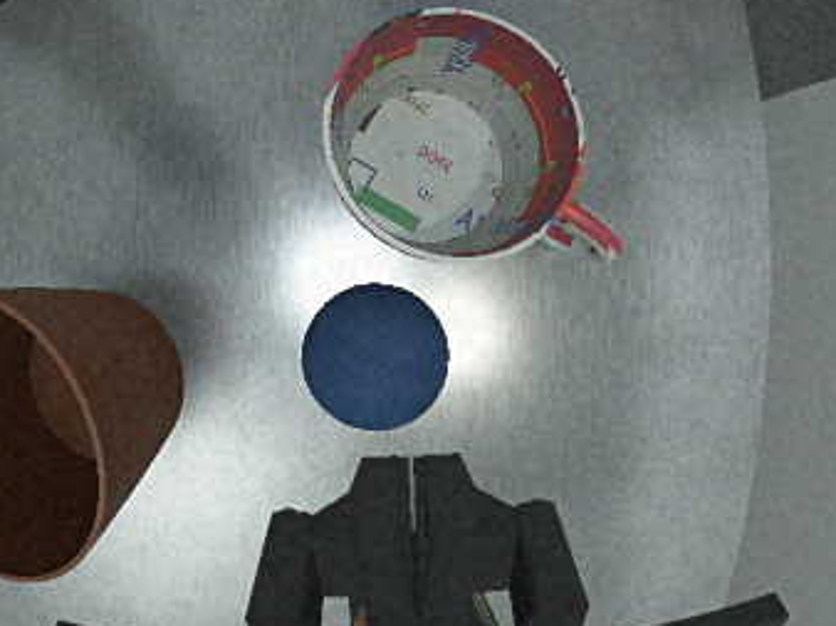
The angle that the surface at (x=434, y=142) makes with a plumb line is 90°.
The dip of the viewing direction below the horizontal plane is 80°.
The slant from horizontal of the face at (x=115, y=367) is 88°.
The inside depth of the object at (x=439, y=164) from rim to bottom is 2.5 in.
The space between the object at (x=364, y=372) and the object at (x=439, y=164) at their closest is 0.5 in.
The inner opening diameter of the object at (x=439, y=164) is 3.2 in.
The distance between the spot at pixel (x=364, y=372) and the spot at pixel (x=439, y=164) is 3.9 in.
